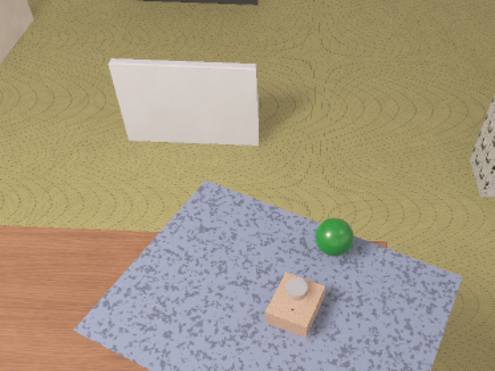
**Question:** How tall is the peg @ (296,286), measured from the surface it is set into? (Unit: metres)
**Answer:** 0.013 meters

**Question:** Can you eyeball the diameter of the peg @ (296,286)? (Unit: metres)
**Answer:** 0.034 meters

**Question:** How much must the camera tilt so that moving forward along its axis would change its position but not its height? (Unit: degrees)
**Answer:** 44°

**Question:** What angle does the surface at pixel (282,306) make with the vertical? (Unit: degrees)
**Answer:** 90°

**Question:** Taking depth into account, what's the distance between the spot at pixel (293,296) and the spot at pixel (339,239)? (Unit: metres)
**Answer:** 0.131 meters

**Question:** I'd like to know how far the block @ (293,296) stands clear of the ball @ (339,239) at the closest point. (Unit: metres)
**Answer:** 0.069 meters

